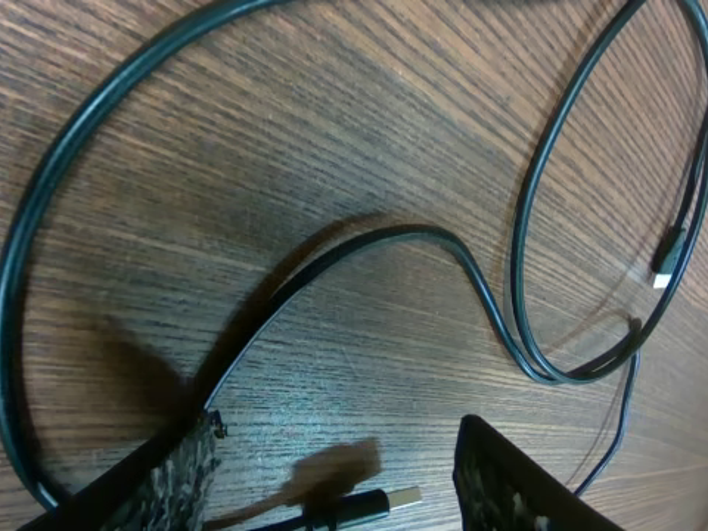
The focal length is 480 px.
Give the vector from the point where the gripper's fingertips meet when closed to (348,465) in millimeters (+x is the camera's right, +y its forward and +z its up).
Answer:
(2, 40, -23)

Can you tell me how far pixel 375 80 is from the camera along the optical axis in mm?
95

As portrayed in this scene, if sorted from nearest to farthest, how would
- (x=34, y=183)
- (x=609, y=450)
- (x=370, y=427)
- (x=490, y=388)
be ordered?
(x=34, y=183) → (x=370, y=427) → (x=490, y=388) → (x=609, y=450)

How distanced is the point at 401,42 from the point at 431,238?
0.046 metres

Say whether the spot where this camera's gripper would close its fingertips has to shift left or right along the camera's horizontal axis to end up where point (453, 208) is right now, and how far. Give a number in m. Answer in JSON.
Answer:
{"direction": "right", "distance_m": 0.029}

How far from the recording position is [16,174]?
0.065m

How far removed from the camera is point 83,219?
0.238ft

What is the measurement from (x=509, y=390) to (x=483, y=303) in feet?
0.164

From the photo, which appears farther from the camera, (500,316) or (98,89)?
(500,316)

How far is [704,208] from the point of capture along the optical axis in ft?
0.723

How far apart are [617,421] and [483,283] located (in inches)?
7.36

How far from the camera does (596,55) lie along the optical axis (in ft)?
0.437

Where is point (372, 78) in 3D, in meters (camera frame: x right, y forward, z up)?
(0.004, 0.095, 0.037)

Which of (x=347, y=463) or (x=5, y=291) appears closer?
(x=5, y=291)

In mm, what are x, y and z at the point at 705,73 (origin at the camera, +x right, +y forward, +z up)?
(131, 181, 72)

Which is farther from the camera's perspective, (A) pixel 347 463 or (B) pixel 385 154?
(A) pixel 347 463

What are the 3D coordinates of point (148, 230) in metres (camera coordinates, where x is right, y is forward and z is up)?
(-0.035, 0.079, 0.006)

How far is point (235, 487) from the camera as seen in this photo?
0.368 ft

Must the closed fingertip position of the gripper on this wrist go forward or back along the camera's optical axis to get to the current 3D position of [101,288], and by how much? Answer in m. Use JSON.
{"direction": "back", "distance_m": 0.017}

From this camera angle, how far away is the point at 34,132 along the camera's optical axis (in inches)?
2.56

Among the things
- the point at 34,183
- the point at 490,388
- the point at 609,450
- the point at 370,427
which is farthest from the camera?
the point at 609,450

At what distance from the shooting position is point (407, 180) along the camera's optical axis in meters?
0.110

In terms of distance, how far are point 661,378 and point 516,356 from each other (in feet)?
0.585

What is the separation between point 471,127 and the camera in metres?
0.116

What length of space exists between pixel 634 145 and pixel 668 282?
9.7cm

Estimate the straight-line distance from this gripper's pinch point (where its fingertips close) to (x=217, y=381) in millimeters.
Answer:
27

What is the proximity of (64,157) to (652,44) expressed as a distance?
0.168 meters
